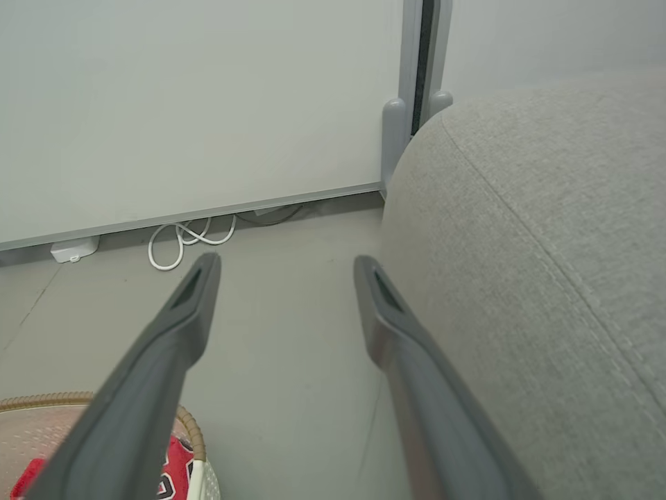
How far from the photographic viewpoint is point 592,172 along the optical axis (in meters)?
0.20

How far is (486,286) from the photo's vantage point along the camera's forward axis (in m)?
0.20

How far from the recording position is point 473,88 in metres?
0.60

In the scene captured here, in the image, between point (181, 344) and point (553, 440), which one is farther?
point (553, 440)

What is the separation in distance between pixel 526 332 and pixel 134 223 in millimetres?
709

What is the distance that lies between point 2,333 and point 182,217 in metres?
0.41

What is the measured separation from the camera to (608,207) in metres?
0.18

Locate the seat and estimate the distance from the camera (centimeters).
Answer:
(576, 244), 17.5 centimeters

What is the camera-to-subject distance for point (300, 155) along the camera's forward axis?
2.065 feet

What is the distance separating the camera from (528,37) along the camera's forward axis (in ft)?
1.83

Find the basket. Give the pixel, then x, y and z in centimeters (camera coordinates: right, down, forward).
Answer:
[56, 401], at (-28.1, 15.6, 30.9)

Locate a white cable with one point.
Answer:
(182,244)

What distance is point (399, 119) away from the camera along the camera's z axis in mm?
611

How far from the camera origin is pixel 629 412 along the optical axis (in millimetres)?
130

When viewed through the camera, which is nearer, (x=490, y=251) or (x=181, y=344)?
(x=181, y=344)

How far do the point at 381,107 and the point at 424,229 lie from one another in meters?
0.39

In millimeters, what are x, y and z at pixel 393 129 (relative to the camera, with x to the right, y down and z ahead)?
(106, -216, 622)

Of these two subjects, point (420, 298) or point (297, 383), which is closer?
point (420, 298)

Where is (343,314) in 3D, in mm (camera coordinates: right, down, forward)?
(15, 107, 564)

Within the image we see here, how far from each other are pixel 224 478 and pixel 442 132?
448 millimetres
